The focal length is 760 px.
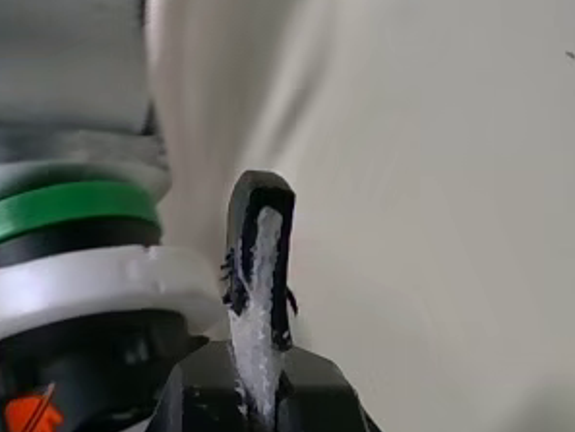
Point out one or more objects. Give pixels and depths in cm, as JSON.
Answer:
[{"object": "thin white strap", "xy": [262, 260], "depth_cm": 8.5}]

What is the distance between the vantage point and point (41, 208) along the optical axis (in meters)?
0.137

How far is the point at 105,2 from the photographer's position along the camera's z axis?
15.3 cm

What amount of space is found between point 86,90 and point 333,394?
0.326ft

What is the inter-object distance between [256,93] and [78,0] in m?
0.048

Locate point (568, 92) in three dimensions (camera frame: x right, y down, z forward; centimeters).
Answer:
(4.2, -1.8, 12.7)

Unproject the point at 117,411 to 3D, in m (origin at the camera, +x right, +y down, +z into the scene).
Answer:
(-0.029, 0.033, 0.124)

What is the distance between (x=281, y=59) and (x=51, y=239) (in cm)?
7.0

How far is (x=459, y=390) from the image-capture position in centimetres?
13.1

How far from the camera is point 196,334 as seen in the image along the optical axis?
14.9 centimetres

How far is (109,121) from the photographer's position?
15.6 cm

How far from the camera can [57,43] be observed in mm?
147

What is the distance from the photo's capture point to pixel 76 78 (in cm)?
15.1

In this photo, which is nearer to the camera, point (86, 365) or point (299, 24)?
point (86, 365)

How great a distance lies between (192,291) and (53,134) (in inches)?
1.62

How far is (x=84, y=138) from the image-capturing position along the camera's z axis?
0.494ft
